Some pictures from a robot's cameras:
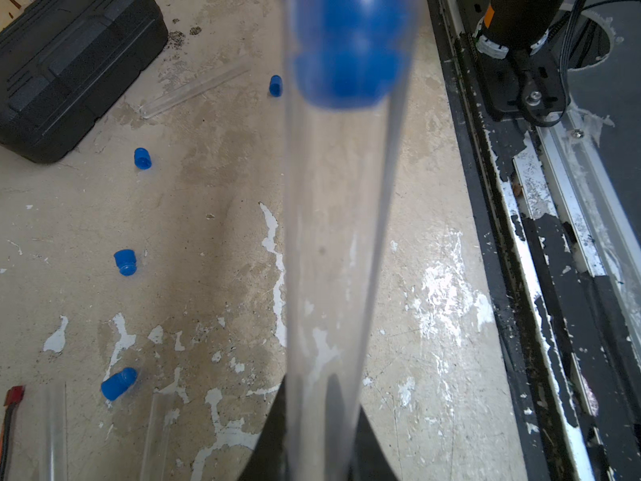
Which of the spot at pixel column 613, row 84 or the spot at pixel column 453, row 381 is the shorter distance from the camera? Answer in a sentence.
It's the spot at pixel column 453, row 381.
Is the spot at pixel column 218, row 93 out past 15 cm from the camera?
yes
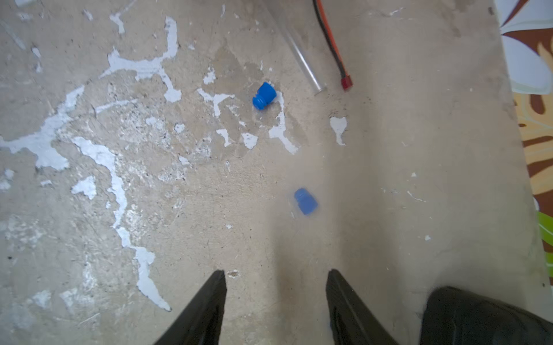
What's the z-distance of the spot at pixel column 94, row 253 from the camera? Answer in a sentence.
It's roughly 14.2 cm from the lens.
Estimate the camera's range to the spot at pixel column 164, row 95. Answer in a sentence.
I'd estimate 16.4 cm.
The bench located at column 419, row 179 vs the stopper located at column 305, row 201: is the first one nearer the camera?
no
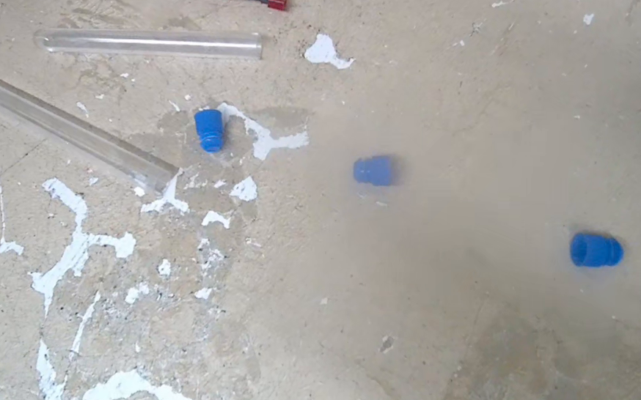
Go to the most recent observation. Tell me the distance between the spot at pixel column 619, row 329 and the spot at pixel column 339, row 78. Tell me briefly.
Roughly 19.6 cm in a straight line.
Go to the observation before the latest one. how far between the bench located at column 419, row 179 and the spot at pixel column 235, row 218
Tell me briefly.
Best guess: 21.9 cm.
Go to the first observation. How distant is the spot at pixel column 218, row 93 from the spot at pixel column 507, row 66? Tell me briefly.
About 33.0 cm apart.
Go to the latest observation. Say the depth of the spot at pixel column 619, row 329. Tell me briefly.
Looks like 24.8 cm.
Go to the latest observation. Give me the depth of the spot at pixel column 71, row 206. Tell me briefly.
About 28.5 cm.
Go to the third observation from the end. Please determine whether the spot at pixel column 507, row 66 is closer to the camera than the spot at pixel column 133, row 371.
no
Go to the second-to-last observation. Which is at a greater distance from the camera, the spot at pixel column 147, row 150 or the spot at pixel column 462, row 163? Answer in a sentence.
The spot at pixel column 462, row 163, it's more distant.
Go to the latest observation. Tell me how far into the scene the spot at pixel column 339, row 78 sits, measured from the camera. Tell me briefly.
Depth: 30.4 cm.
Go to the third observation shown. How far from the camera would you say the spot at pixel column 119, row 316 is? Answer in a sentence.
It's 26.3 cm away.
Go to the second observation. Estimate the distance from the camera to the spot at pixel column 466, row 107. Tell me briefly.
About 26.8 cm.
